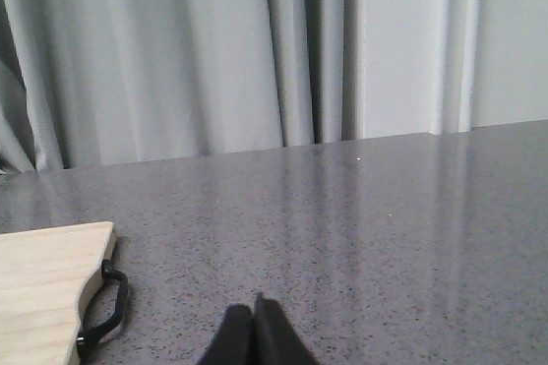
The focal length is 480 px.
**Question:** What's the distance from the claw tips to the black handle at column 122, row 301, in centimetres? Leave out the unit.
**Answer:** 23.6

